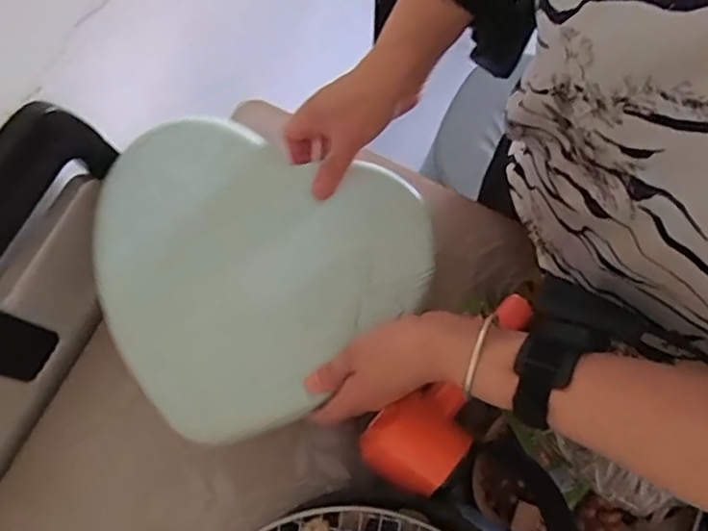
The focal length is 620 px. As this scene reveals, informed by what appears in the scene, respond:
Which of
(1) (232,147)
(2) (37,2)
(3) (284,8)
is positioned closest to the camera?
(2) (37,2)

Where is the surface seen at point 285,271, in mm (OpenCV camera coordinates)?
(-55, 5, 500)

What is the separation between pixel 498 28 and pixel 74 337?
1.513ft

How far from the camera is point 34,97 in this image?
0.48 m

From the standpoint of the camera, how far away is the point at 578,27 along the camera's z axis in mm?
278

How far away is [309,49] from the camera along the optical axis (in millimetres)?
1055

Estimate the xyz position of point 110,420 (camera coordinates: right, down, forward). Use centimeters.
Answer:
(-22.6, 14.4, 57.6)

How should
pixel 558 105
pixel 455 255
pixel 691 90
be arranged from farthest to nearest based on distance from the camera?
pixel 455 255
pixel 558 105
pixel 691 90

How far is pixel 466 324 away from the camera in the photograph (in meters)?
0.42

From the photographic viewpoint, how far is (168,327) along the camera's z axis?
18.45 inches

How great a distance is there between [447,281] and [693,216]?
1.108ft

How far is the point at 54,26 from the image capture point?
46.3 centimetres

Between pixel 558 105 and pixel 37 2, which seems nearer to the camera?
pixel 558 105

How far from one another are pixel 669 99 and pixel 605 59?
0.110 feet

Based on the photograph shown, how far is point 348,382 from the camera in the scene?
0.46 meters

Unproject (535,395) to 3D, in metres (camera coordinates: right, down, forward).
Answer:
(0.112, 0.080, 0.382)

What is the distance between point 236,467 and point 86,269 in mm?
228

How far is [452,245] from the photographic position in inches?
23.85

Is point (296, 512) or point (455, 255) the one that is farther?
point (455, 255)

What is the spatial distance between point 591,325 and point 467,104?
1.831 ft

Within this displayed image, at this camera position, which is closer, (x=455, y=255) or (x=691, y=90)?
(x=691, y=90)

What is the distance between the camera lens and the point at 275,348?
484mm

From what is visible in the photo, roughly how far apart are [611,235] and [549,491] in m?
0.23
